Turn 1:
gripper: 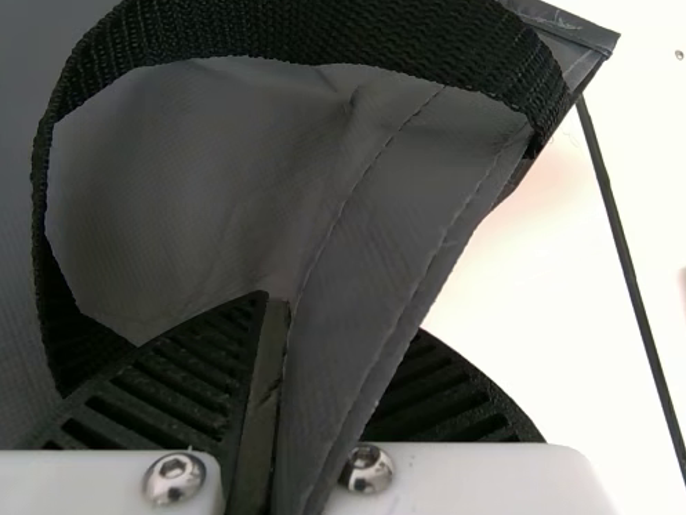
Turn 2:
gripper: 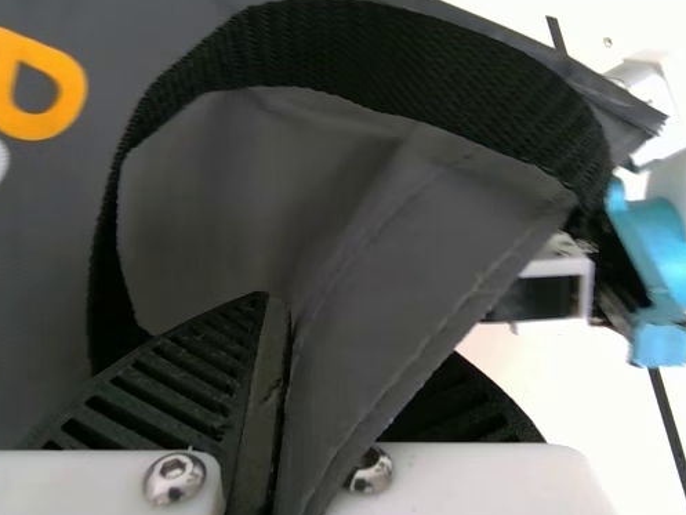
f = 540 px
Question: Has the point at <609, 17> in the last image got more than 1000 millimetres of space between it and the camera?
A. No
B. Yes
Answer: A. No

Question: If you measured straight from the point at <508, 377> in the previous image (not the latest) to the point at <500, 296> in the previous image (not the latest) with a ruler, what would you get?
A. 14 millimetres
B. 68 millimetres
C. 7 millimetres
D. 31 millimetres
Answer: B. 68 millimetres

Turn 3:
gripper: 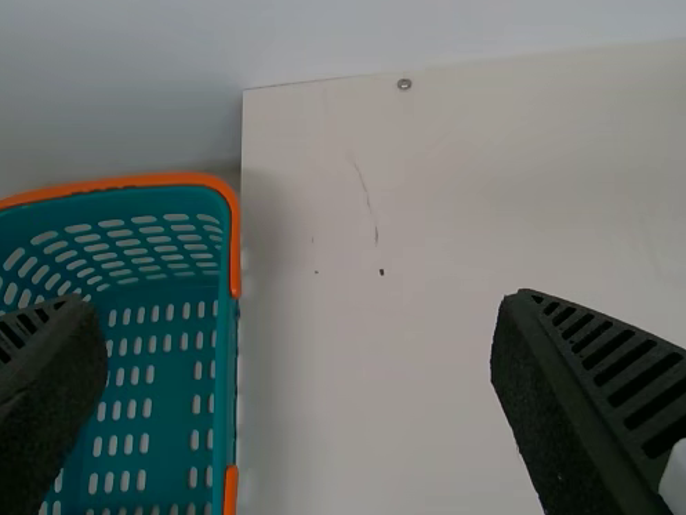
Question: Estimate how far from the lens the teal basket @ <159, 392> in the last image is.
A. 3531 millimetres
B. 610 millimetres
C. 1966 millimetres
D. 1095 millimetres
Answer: B. 610 millimetres

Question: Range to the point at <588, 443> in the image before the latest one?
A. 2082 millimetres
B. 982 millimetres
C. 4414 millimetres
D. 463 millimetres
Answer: D. 463 millimetres

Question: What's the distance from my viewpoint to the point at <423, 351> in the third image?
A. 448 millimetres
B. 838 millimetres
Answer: A. 448 millimetres

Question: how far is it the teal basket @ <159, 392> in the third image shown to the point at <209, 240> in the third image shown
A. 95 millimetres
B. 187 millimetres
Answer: B. 187 millimetres

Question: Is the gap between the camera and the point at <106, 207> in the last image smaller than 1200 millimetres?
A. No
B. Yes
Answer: B. Yes

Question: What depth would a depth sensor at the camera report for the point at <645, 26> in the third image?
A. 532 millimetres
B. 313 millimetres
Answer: A. 532 millimetres

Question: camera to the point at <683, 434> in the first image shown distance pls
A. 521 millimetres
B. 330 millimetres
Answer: A. 521 millimetres

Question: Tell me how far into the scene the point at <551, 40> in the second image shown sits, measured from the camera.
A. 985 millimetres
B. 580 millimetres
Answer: B. 580 millimetres

